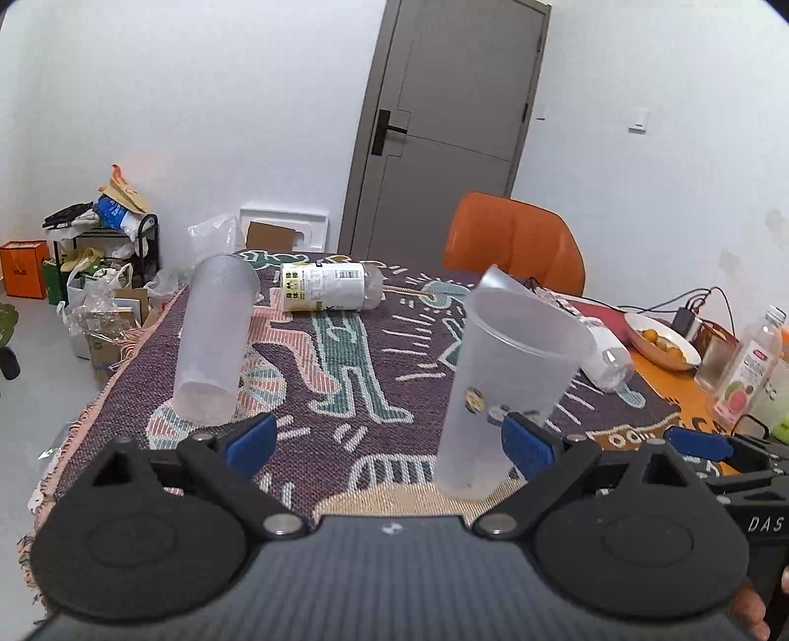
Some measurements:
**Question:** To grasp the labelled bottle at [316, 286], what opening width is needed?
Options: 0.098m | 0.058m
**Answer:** 0.058m

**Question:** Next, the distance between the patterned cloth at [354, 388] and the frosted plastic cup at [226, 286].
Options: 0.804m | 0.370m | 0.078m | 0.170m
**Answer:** 0.170m

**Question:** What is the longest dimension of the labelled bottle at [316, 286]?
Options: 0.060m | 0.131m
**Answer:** 0.131m

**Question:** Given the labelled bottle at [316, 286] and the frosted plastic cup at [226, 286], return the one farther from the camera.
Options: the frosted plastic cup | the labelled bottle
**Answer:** the labelled bottle

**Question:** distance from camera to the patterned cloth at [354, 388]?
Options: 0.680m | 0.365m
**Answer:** 0.365m

